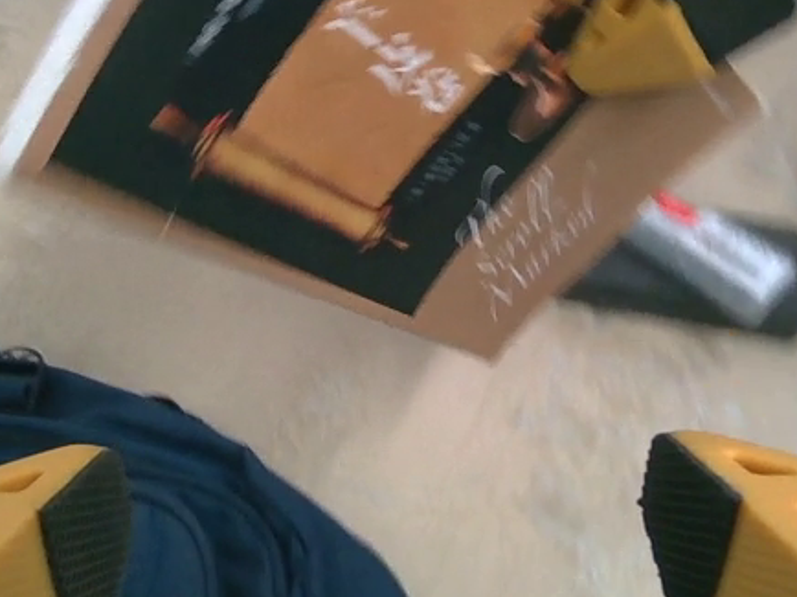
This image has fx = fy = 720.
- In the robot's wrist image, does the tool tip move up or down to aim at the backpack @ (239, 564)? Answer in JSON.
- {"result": "down"}
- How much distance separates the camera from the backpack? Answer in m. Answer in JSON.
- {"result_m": 0.264}
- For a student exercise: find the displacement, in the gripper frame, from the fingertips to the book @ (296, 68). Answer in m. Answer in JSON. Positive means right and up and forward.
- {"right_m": -0.022, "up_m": 0.027, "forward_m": 0.098}
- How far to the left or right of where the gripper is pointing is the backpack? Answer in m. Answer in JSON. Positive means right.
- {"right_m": -0.053}
